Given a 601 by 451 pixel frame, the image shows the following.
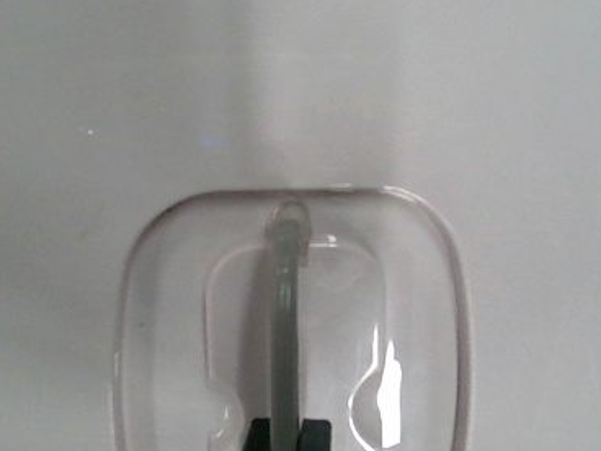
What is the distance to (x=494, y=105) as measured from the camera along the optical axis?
159mm

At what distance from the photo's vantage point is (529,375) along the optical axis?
0.569 feet

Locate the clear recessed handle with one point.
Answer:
(288, 316)

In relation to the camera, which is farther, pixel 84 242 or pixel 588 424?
pixel 588 424

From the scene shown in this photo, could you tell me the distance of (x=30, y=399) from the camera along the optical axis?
162mm

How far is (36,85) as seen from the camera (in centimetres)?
14.9

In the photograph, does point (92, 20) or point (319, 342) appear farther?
point (319, 342)

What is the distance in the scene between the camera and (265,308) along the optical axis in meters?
0.164

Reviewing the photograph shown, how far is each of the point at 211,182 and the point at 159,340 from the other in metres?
0.043

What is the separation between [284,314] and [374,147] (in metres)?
0.047

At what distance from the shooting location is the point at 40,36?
147mm

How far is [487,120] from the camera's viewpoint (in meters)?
0.160

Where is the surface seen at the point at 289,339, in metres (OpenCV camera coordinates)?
(-0.003, 0.028, 0.157)

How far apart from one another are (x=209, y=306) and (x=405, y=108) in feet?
0.231

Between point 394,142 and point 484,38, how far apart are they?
3.4 cm

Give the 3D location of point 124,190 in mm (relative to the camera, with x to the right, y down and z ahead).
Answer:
(-42, -8, 155)

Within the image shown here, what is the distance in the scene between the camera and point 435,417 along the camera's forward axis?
0.174 metres
